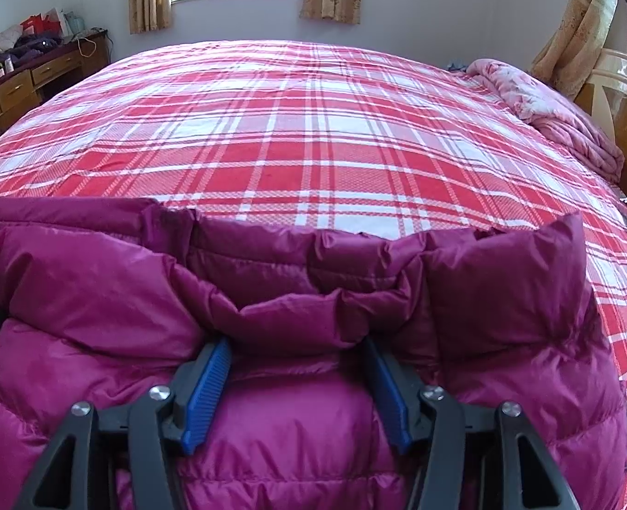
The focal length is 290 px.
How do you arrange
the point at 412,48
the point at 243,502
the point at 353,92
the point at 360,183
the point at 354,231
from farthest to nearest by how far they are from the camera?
the point at 412,48, the point at 353,92, the point at 360,183, the point at 354,231, the point at 243,502

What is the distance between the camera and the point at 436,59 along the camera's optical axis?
1.389 metres

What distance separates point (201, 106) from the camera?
31.3 cm

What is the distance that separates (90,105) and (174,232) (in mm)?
503

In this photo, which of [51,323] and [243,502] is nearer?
[243,502]

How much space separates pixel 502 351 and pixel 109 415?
0.534 ft

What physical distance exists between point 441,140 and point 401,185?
0.506 feet

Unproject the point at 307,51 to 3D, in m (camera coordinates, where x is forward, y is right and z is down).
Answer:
(0.708, -0.006, -0.626)

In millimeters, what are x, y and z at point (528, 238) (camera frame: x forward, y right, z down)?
(109, 105, -10)

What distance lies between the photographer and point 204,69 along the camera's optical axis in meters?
0.479

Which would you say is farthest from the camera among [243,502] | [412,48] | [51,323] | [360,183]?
[412,48]

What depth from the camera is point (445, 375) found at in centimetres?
11.7

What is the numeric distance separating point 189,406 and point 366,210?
16.5 centimetres

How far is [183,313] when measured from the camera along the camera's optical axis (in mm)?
109

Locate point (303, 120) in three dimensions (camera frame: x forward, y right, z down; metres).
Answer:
(0.293, -0.009, -0.151)

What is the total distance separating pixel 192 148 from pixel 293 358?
0.211m

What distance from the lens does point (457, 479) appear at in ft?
0.143

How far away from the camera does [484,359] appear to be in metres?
0.112

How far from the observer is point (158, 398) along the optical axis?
0.222 ft

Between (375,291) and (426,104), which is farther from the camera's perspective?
(426,104)

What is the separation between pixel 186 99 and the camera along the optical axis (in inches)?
13.10

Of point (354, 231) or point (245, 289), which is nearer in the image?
point (245, 289)

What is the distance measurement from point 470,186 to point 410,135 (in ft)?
0.332
